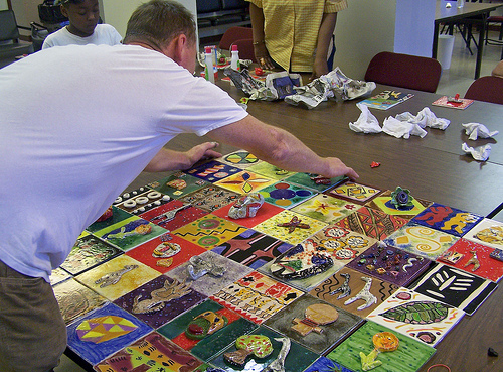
the colorful art tile @ (211, 338) - width ... 0.12 m
farther one between the colorful art tile @ (211, 338) and the glue bottle @ (208, 65) ... the glue bottle
the glue bottle @ (208, 65) size along longest axis ... 0.15 m
the colorful art tile @ (211, 338) size along longest axis ... 0.22 m
